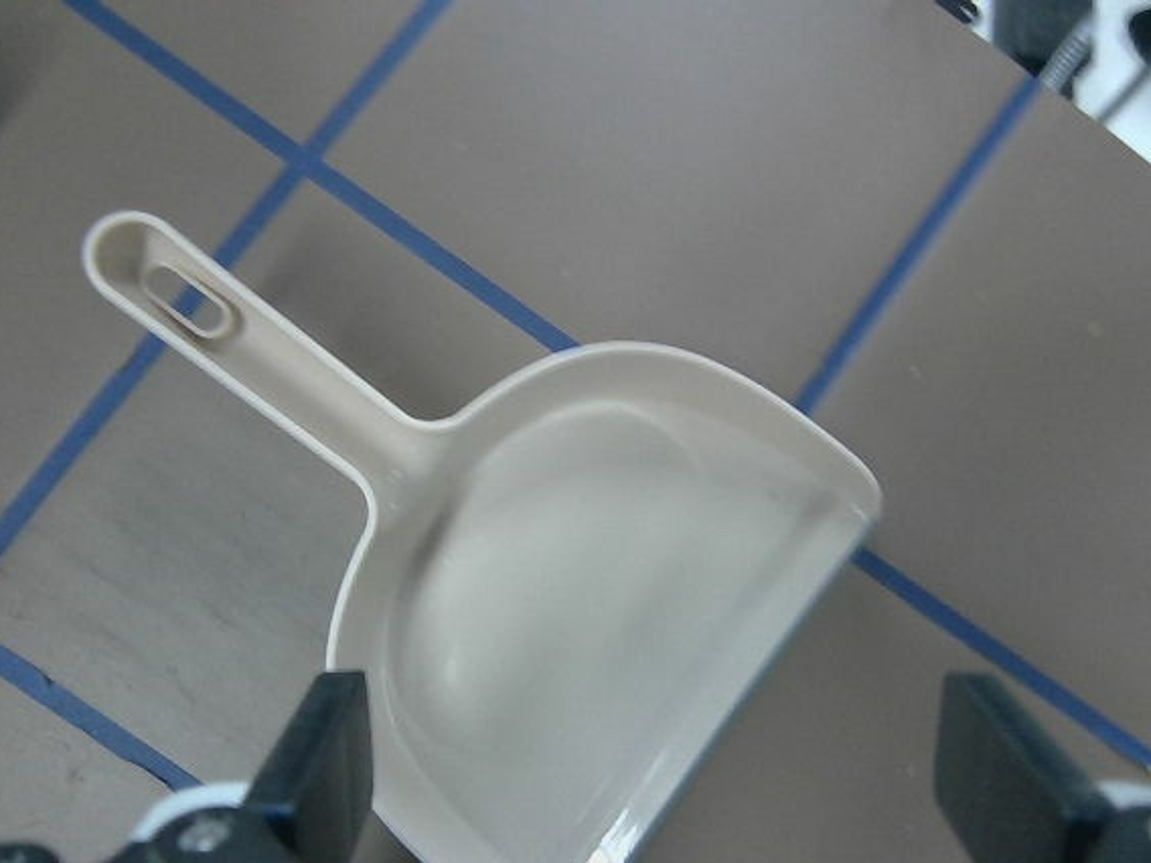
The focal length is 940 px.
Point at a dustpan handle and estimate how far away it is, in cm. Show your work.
Pixel: (238, 339)
Opposite edges: (92, 227), (417, 473)
Apparent span = sqrt((417 - 92)^2 + (473 - 227)^2) = 408 px
Actual span ≈ 16.9 cm
Depth = focal length * actual span / apparent span = 940 * 16.9 / 408 = 38.9 cm
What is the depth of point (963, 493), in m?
0.416
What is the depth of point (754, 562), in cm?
39.8
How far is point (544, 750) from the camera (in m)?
0.382
